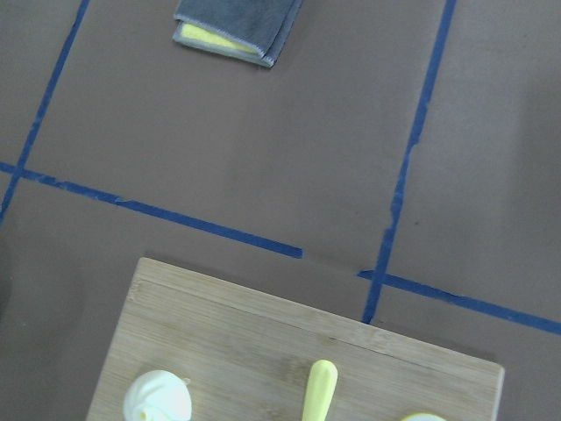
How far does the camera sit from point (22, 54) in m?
0.474

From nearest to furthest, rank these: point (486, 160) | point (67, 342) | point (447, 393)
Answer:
point (447, 393), point (486, 160), point (67, 342)

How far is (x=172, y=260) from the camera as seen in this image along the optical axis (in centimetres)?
40.1

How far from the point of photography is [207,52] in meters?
0.440

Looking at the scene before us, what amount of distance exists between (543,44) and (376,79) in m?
0.161

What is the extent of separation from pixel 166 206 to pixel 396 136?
0.239m

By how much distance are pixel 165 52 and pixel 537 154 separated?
0.391m

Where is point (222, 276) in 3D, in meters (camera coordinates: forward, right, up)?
(0.390, -0.057, -0.065)

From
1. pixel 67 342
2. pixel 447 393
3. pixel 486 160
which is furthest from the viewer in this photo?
pixel 67 342

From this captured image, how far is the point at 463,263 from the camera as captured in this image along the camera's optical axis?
1.184ft

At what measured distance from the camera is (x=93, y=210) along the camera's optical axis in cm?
42.3

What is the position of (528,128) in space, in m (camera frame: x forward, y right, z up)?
(0.375, 0.229, 0.075)

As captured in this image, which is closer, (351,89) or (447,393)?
(447,393)

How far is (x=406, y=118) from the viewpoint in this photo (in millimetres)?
394

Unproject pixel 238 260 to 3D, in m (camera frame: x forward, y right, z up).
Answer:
(0.391, -0.041, -0.049)

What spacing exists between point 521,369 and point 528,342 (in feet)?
0.077

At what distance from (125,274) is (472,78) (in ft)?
1.283

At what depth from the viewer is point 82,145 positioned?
439mm

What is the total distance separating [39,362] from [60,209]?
0.155m

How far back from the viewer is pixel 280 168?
0.403 meters

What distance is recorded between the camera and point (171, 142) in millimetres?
425

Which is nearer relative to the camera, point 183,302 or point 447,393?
point 447,393

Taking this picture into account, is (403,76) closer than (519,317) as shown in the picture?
No
